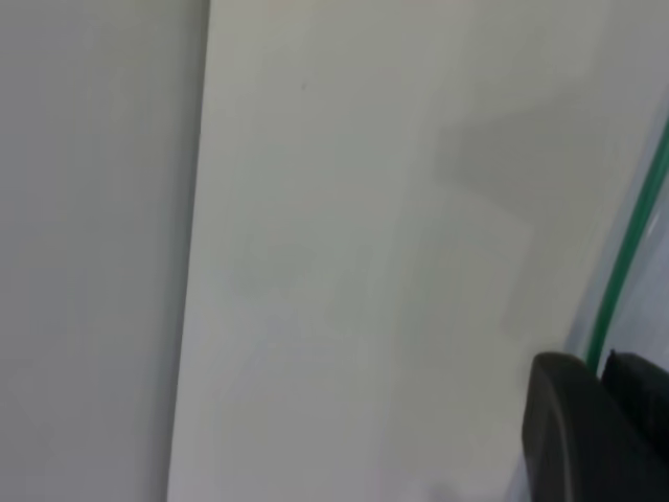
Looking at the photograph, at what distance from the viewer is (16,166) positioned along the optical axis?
11.27 inches

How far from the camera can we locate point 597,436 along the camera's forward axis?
0.097 meters

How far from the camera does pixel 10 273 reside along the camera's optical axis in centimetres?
29.2

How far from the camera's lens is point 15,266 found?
29.2cm

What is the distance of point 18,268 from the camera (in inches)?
11.55

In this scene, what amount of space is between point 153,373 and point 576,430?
0.276m

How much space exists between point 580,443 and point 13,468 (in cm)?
29.0

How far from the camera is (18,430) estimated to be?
0.303 meters

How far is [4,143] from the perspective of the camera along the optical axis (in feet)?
0.922

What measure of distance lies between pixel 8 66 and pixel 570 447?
275 mm

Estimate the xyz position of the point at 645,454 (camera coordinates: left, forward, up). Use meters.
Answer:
(-0.045, 0.095, -0.029)

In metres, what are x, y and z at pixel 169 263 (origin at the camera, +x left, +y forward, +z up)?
(0.089, 0.334, -0.002)

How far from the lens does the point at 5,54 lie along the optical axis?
0.274 m

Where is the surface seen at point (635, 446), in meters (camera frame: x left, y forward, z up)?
(-0.044, 0.097, -0.028)

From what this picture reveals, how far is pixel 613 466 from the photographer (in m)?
0.089
